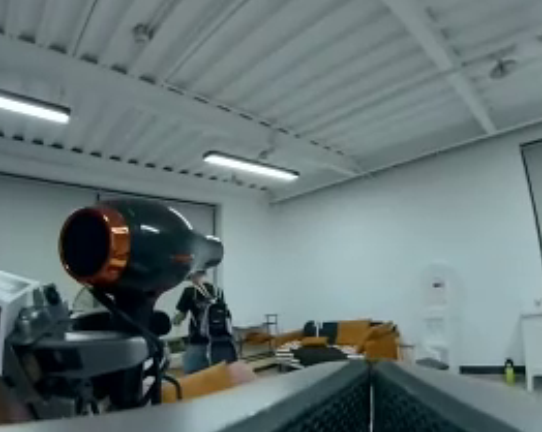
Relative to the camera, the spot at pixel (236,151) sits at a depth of 11.8 feet.
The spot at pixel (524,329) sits 6.2 feet from the camera.
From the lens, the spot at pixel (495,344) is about 7.7 feet away.
